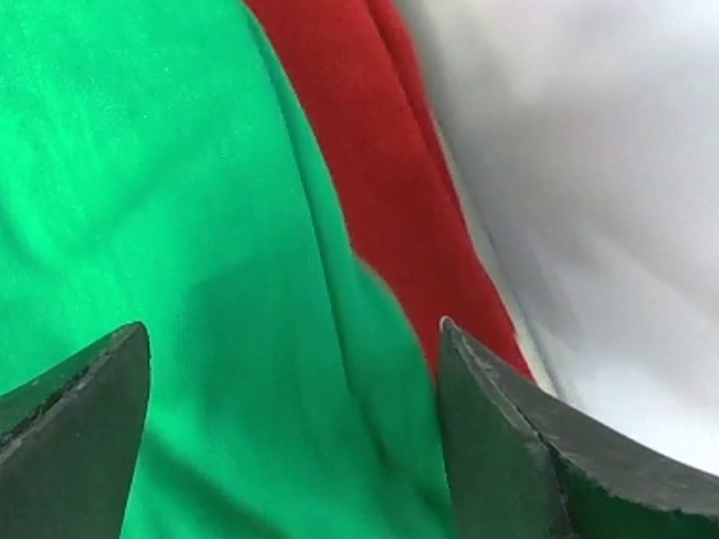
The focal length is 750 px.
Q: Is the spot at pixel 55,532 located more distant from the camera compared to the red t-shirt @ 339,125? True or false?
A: False.
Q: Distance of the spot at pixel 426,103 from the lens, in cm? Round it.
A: 23 centimeters.
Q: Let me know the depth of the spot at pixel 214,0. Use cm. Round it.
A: 17 centimeters.
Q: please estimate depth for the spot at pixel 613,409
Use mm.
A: 245 millimeters.
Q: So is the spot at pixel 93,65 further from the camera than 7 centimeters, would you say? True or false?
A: True.
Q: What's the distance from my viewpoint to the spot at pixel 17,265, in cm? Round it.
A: 16 centimeters.
